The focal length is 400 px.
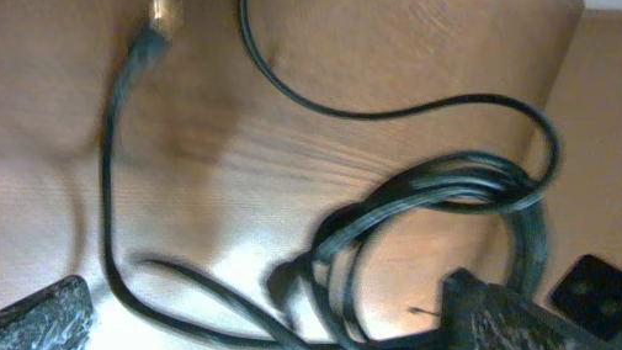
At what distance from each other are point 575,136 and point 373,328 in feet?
2.015

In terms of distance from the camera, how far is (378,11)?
1.103 ft

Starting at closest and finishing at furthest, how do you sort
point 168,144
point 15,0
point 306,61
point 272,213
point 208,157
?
1. point 15,0
2. point 168,144
3. point 208,157
4. point 306,61
5. point 272,213

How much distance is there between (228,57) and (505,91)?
0.539m

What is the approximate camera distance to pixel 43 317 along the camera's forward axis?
7.4cm

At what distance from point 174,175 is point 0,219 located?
9.0cm

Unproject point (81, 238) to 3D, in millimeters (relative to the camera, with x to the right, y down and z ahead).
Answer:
(-125, 35, 212)

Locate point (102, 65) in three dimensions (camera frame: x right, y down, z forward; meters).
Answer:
(-0.103, -0.054, 0.189)

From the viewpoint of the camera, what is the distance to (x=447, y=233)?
2.164ft

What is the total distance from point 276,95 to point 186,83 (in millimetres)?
73

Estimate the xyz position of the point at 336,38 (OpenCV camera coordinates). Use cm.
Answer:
(2.0, -10.6, 30.8)

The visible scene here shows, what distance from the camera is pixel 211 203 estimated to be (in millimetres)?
271

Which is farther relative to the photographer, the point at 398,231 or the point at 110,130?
the point at 398,231

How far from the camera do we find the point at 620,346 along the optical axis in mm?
221

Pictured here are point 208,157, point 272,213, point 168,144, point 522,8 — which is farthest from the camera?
point 522,8

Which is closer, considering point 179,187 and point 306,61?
point 179,187

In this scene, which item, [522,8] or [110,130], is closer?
[110,130]

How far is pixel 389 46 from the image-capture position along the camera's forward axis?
1.193ft

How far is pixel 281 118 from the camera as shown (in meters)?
0.293

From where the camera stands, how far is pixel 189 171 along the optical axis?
0.818 feet

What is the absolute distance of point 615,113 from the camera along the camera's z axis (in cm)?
80.7

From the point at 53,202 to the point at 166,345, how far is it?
14.4 centimetres

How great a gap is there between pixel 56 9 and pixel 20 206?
94 millimetres
